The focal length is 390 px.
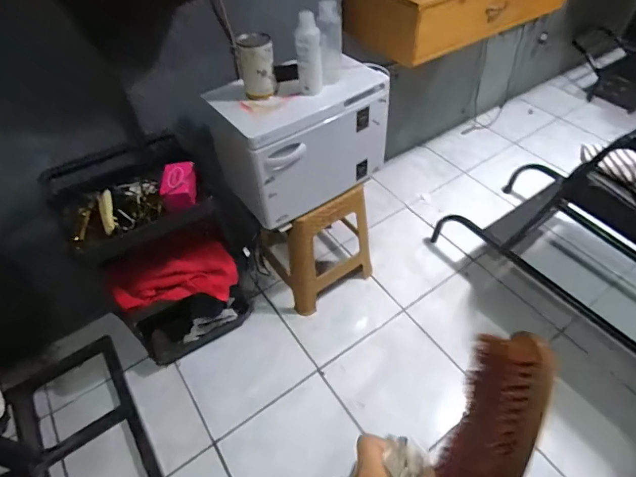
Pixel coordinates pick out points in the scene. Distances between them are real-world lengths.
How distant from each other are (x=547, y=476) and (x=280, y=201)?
1.09 metres

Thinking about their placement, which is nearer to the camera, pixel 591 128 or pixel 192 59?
pixel 192 59

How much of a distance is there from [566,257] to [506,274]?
316 millimetres

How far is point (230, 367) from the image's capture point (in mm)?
1362

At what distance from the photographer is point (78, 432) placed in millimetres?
1255

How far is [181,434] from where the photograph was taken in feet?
4.02

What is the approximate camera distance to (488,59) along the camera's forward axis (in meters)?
1.95

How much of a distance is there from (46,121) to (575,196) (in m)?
1.41

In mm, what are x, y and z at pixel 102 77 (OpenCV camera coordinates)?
(-516, -388, 947)

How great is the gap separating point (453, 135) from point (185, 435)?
6.230ft

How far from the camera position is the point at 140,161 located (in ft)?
3.83

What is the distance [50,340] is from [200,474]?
0.72 metres

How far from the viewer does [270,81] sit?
1014mm

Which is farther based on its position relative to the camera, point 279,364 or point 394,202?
point 394,202

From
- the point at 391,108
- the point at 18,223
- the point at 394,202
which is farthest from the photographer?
the point at 394,202

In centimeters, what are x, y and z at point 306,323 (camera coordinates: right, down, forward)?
(-4.5, 32.0, 148.2)

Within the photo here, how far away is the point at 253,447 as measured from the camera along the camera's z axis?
47.63 inches

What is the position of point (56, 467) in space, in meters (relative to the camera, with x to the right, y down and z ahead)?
(-0.786, 0.690, 1.188)

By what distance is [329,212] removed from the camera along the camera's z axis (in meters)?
1.27

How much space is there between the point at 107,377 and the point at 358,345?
876 millimetres

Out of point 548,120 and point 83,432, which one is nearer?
point 83,432

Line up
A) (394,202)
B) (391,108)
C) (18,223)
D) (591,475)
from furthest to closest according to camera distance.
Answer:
(394,202), (391,108), (591,475), (18,223)

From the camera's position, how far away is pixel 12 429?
1269 millimetres
